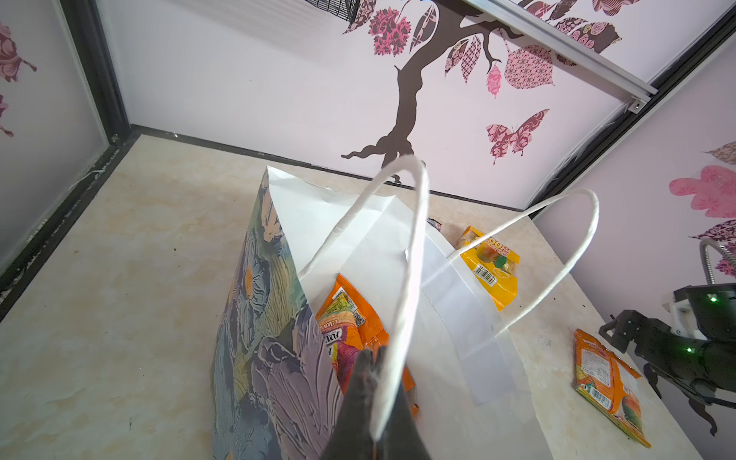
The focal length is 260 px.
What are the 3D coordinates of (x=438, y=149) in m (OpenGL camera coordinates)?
(0.189, 0.183, -0.725)

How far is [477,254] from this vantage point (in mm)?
557

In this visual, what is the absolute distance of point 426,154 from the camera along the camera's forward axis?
0.730 m

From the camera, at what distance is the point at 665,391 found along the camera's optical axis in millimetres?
613

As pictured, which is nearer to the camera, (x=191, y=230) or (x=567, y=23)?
(x=191, y=230)

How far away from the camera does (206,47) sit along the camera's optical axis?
468mm

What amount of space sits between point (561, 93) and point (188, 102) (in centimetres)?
89.5

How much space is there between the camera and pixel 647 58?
2.089 feet

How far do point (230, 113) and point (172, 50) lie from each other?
0.128m

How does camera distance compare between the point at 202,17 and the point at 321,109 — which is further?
the point at 321,109

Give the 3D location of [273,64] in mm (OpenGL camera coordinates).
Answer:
(-195, 284, -506)

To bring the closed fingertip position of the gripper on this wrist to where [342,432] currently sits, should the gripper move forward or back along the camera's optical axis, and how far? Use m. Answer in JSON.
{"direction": "back", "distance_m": 0.034}

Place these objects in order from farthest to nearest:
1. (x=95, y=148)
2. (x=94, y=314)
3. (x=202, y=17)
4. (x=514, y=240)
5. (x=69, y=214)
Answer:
(x=514, y=240)
(x=95, y=148)
(x=202, y=17)
(x=69, y=214)
(x=94, y=314)

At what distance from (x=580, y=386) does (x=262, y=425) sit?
1.994ft

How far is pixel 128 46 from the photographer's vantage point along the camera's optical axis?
17.54 inches

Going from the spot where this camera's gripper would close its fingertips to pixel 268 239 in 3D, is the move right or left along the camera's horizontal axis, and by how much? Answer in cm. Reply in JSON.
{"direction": "left", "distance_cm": 6.2}

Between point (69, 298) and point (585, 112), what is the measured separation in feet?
3.713

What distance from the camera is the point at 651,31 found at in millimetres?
592

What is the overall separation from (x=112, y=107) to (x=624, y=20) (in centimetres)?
106.6

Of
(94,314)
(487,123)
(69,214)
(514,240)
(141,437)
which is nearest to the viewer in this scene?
(141,437)

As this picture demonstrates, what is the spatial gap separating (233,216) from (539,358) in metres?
0.649

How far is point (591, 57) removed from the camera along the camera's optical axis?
58.2cm

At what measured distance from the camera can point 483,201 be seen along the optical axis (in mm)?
907

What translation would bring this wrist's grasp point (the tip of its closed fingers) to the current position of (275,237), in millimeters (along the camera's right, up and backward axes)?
(-55, 41, -54)

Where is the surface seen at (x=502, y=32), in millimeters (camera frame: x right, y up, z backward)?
(280, 373, -549)

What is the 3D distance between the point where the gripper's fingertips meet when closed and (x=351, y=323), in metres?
0.198

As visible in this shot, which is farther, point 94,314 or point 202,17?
point 202,17
